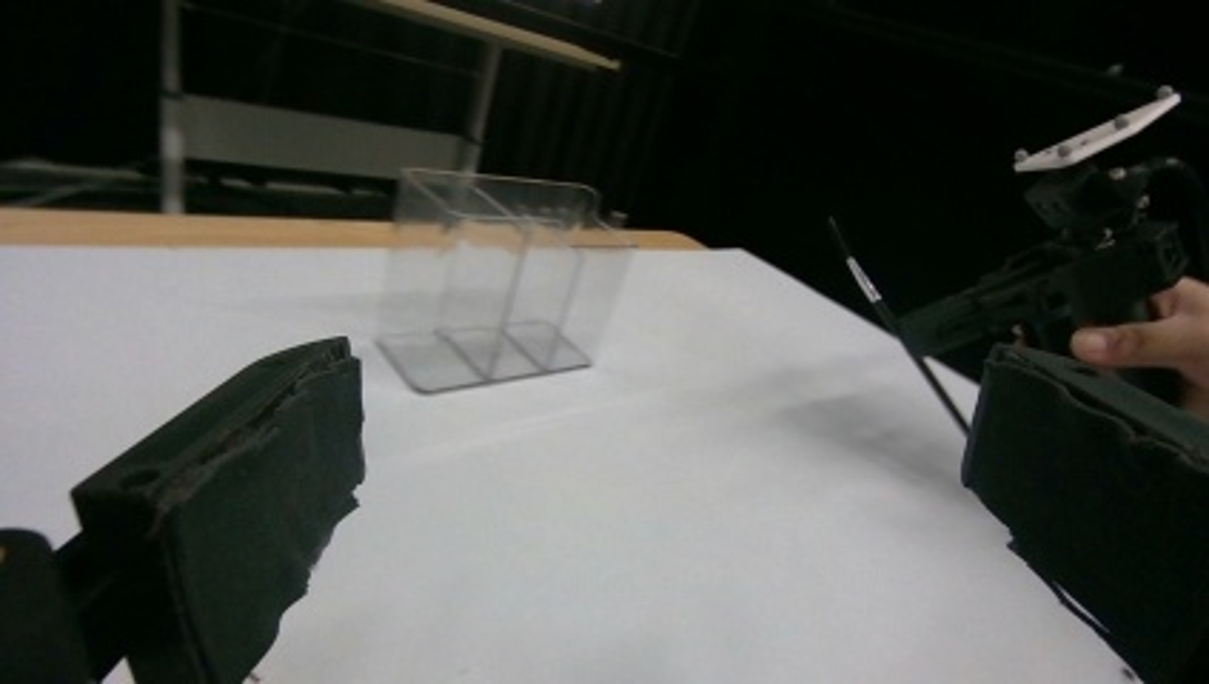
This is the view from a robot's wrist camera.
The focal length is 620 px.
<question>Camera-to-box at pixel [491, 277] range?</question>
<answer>about 0.310 metres</answer>
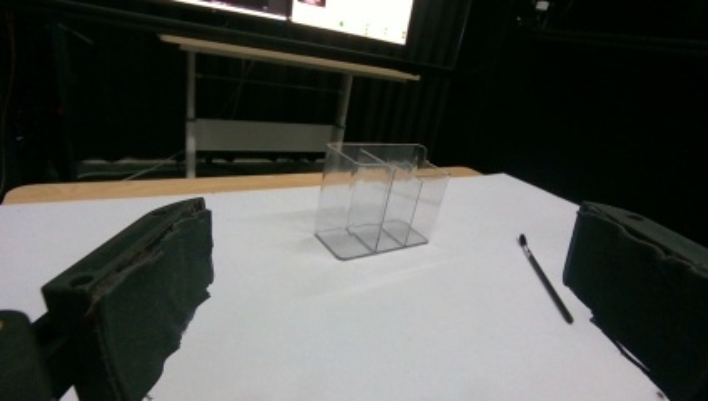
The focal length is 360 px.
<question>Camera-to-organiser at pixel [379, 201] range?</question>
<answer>about 0.350 metres</answer>
